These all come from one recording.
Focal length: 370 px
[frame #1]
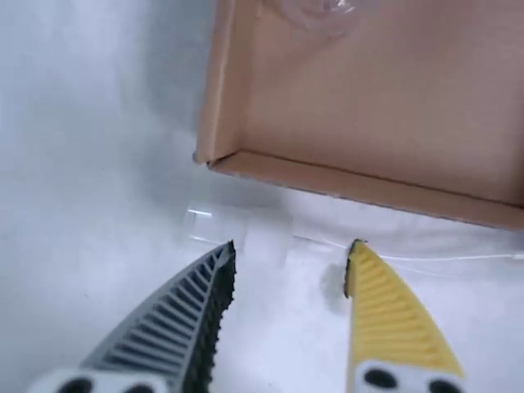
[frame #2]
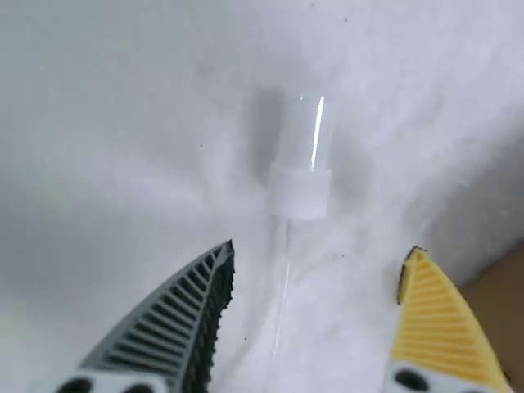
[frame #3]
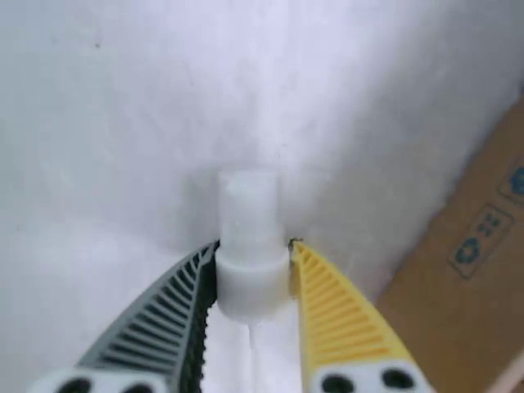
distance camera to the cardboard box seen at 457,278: 0.114 metres
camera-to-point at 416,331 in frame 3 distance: 0.121 metres
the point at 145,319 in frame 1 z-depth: 0.093 metres
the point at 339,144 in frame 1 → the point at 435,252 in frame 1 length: 0.061 metres
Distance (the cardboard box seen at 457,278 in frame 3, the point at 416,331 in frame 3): 0.022 metres
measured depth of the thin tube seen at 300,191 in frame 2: 0.143 metres
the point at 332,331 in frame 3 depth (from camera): 0.090 metres
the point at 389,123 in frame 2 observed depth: 0.136 metres
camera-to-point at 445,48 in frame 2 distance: 0.127 metres
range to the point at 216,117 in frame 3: 0.121 metres
